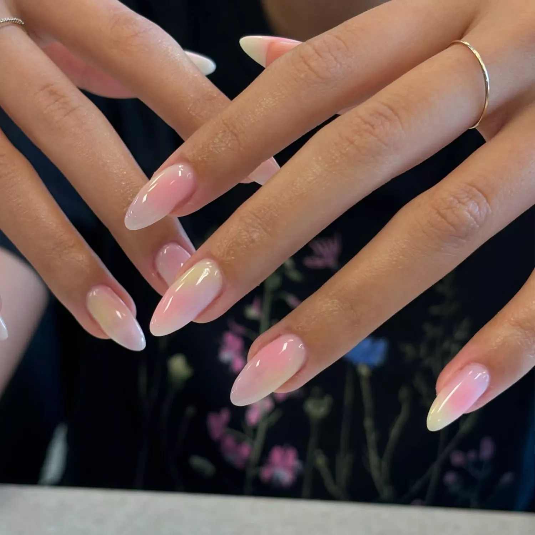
**How far is the spot at pixel <336, 37> from the gold ring seen at <484, 76> (cm)? Digits only.**
3.3

**Let me know the depth of the spot at pixel <176, 256>. Report lengths in cm. Digits only.**
16.3

**From the spot at pixel <176, 256>, how far is the spot at pixel <263, 199> (cm)? Digits only.**
2.5

**Could you estimate how far the gold ring seen at <484, 76> is from the camera (cm)? Digits only.**
16.0

**Please report the distance between the lens and the spot at pixel <503, 106>. Report lengths in cm. Digits only.**
16.6

**depth of the spot at pixel <263, 199>
Report lengths in cm. Digits only.**
15.2

**How far does the spot at pixel <336, 37> lie from the point of view of this shot (cm)? Digits only.**
16.7

